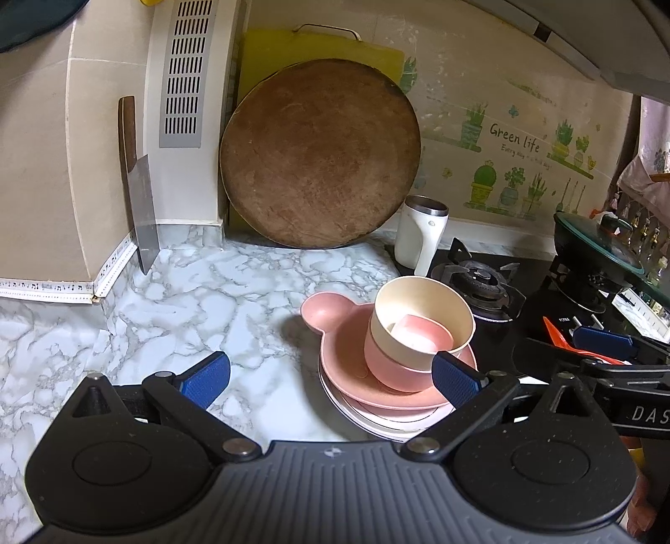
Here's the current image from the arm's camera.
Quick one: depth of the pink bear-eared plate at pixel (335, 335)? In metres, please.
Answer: 0.381 metres from the camera.
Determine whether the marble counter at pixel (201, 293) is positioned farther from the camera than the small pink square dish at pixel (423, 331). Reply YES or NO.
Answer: YES
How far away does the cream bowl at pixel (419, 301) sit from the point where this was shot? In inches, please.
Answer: It's 14.4 inches away.
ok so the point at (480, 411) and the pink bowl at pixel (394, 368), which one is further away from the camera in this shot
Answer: The pink bowl at pixel (394, 368) is more distant.
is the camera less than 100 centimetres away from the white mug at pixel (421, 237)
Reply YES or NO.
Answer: YES
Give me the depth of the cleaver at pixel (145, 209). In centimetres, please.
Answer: The camera is 46.8 centimetres from the cleaver at pixel (145, 209).
